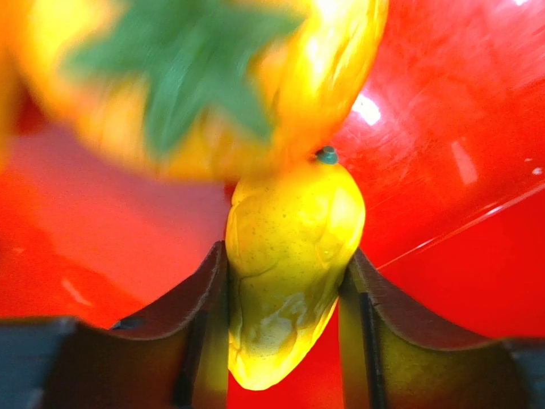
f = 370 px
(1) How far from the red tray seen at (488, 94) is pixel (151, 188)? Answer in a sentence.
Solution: The segment joining pixel (151, 188) and the red tray seen at (488, 94) has a length of 148 millimeters.
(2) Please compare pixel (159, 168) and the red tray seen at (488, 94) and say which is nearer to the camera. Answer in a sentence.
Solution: Between the red tray seen at (488, 94) and pixel (159, 168), the nearer to the camera turns out to be pixel (159, 168).
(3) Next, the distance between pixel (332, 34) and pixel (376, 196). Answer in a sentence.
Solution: The distance of pixel (332, 34) from pixel (376, 196) is about 107 millimeters.
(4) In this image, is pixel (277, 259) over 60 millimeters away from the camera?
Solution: yes
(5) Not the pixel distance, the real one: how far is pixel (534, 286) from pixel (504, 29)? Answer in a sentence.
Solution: A straight line from pixel (534, 286) to pixel (504, 29) would be 99 millimeters long.
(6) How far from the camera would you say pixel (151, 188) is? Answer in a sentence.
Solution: Seen from the camera, pixel (151, 188) lies at a depth of 169 millimeters.
